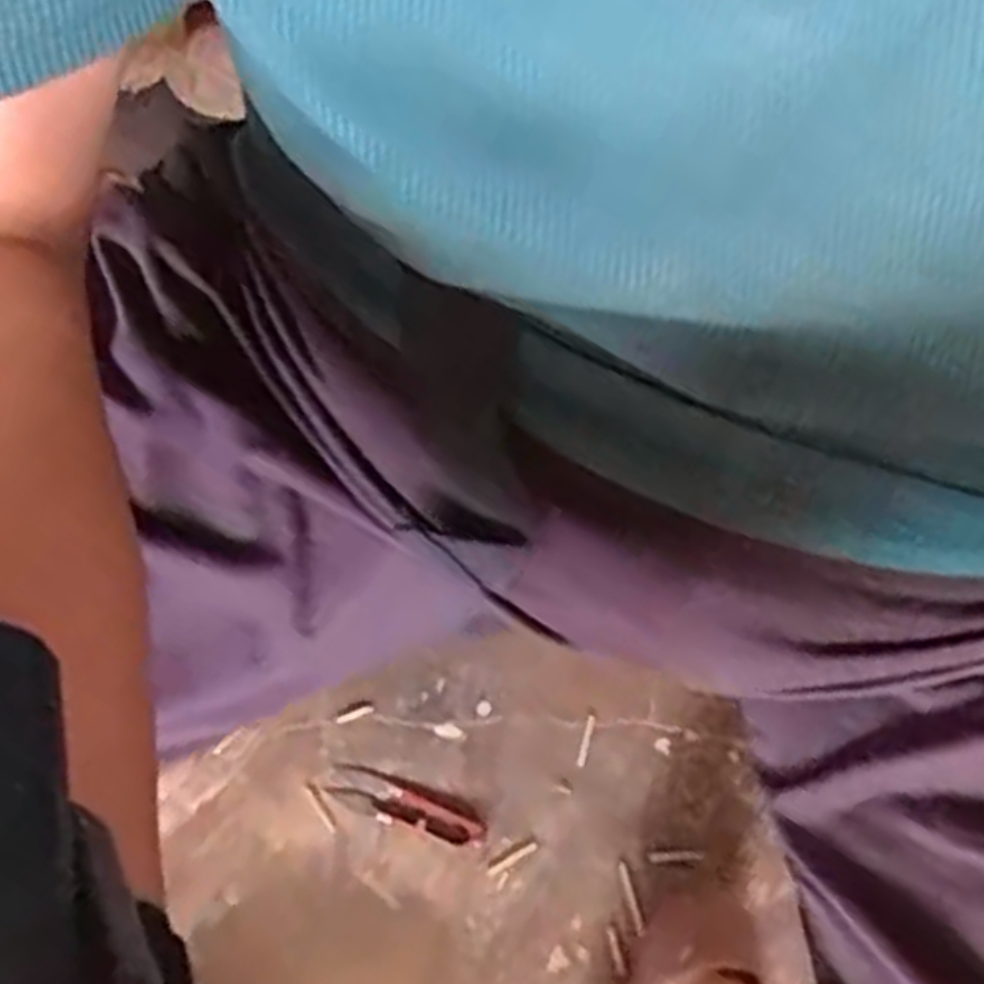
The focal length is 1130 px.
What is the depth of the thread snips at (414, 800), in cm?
71.0
